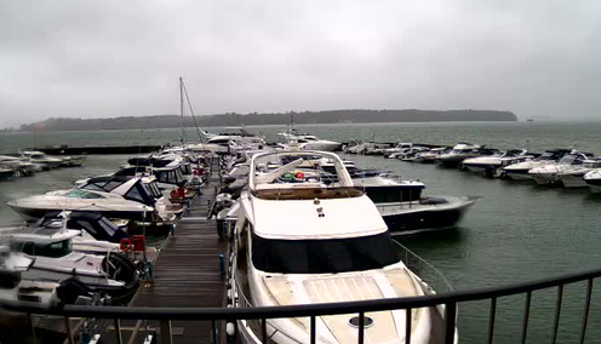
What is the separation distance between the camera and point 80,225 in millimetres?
15266

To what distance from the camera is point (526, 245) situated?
60.0 ft

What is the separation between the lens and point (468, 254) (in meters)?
17.2

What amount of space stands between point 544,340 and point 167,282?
964 cm

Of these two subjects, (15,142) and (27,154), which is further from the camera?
(27,154)

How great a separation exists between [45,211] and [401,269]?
52.8ft

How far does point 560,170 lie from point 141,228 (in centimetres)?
3224

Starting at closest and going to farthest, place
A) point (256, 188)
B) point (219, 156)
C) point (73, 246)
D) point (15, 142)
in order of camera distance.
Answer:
point (15, 142)
point (256, 188)
point (73, 246)
point (219, 156)

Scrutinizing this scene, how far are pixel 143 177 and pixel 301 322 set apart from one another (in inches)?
833

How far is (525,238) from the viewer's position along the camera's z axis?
1942cm

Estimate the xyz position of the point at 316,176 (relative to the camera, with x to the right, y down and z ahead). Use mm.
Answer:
(847, 229, 21319)

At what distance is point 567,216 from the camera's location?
78.1ft

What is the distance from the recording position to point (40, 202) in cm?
1628

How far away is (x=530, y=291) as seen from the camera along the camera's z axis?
208cm

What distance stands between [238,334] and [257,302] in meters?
2.19

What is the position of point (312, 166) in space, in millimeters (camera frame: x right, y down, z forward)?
(637, -302, 22907)

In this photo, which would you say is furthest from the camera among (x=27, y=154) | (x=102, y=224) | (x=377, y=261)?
(x=102, y=224)

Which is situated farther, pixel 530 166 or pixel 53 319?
pixel 530 166

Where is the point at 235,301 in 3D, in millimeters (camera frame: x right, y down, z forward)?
(-1254, 2489, 7792)

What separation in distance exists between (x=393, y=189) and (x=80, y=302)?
1445cm

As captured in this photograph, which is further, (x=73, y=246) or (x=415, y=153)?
(x=415, y=153)

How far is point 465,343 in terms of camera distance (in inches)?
388

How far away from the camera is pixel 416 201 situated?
2056 centimetres
